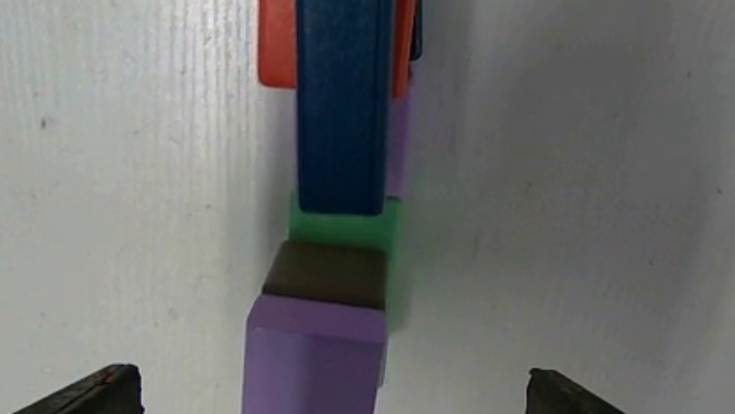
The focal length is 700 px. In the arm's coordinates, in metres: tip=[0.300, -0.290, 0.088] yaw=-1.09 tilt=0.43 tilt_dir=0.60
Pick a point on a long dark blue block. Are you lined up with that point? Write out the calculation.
Long dark blue block: pixel (347, 43)
Where the gripper would land: (331, 371)
Error right in the picture: about 0.005 m
Error up in the picture: about 0.071 m
Picture right, in the arm's axes = (cos(yaw), sin(yaw)) = (cos(-1.09), sin(-1.09)) = (0.462, -0.887)
Picture up, in the arm's axes = (-sin(yaw), cos(yaw)) = (0.887, 0.462)
Move = error right * picture right + error up * picture up = 0.005 * (0.462, -0.887) + 0.071 * (0.887, 0.462) = (0.065, 0.028) m
New position = tip + move = (0.300, -0.290) + (0.065, 0.028) = (0.365, -0.262) m
Length of the move = sqrt(0.065^2 + 0.028^2) = 0.071 m
Lined up (within 0.02 m)? 0.071 >= 0.02, so no
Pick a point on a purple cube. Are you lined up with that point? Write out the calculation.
Purple cube: pixel (311, 383)
Where the gripper would land: (331, 371)
Error right in the picture: about -0.005 m
Error up in the picture: about -0.002 m
Picture right, in the arm's axes = (cos(yaw), sin(yaw)) = (cos(-1.09), sin(-1.09)) = (0.462, -0.887)
Picture up, in the arm's axes = (-sin(yaw), cos(yaw)) = (0.887, 0.462)
Move = error right * picture right + error up * picture up = -0.005 * (0.462, -0.887) + (-0.002) * (0.887, 0.462) = (-0.004, 0.004) m
New position = tip + move = (0.300, -0.290) + (-0.004, 0.004) = (0.296, -0.286) m
Length of the move = sqrt((-0.004)^2 + 0.004^2) = 0.006 m
Lined up (within 0.02 m)? 0.006 < 0.02, so yes
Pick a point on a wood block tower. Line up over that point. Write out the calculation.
Wood block tower: pixel (340, 138)
Where the gripper would land: (331, 371)
Error right in the picture: about 0.003 m
Error up in the picture: about 0.056 m
Picture right, in the arm's axes = (cos(yaw), sin(yaw)) = (cos(-1.09), sin(-1.09)) = (0.462, -0.887)
Picture up, in the arm's axes = (-sin(yaw), cos(yaw)) = (0.887, 0.462)
Move = error right * picture right + error up * picture up = 0.003 * (0.462, -0.887) + 0.056 * (0.887, 0.462) = (0.051, 0.023) m
New position = tip + move = (0.300, -0.290) + (0.051, 0.023) = (0.351, -0.267) m
Length of the move = sqrt(0.051^2 + 0.023^2) = 0.056 m
Lined up before moving (within 0.02 m)? 0.056 >= 0.02, so no
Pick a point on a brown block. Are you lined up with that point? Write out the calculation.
Brown block: pixel (327, 268)
Where the gripper would land: (331, 371)
Error right in the picture: about -0.004 m
Error up in the picture: about 0.014 m
Picture right, in the arm's axes = (cos(yaw), sin(yaw)) = (cos(-1.09), sin(-1.09)) = (0.462, -0.887)
Picture up, in the arm's axes = (-sin(yaw), cos(yaw)) = (0.887, 0.462)
Move = error right * picture right + error up * picture up = -0.004 * (0.462, -0.887) + 0.014 * (0.887, 0.462) = (0.011, 0.010) m
New position = tip + move = (0.300, -0.290) + (0.011, 0.010) = (0.311, -0.280) m
Length of the move = sqrt(0.011^2 + 0.010^2) = 0.015 m
Lined up (within 0.02 m)? 0.015 < 0.02, so yes
